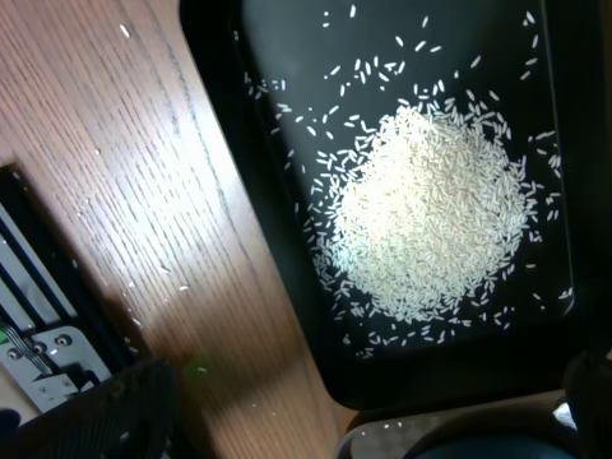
I'm trying to aim at the black tray located at 255,38 — tell me the sideways and up/down shift.
The sideways and vertical offset from the gripper's axis to the black tray located at 255,38 is 6.1cm to the left and 6.7cm up.
Along the gripper's pointing direction, how far is the fingertip plane from the black tray located at 255,38?
Depth-wise, along the approach, the black tray located at 255,38 lies in front of the fingers by 17.8cm.
